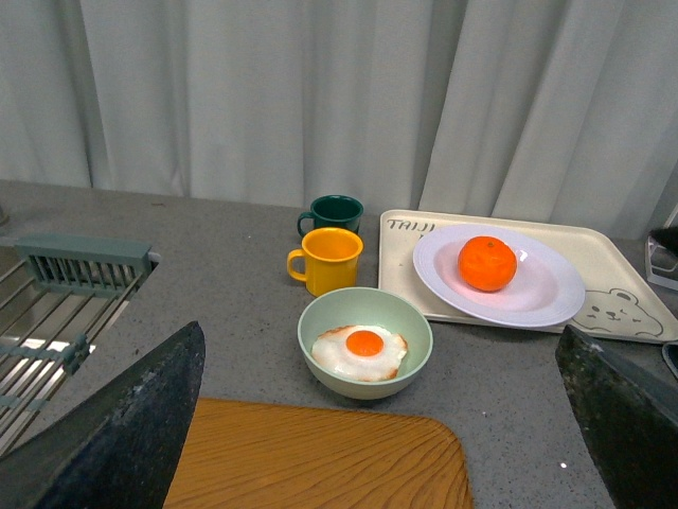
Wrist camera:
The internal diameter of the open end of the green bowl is 5.0in.
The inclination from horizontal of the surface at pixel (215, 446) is 1°.
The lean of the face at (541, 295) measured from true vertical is 74°.
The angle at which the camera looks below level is 33°.
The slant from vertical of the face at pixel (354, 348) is 89°.
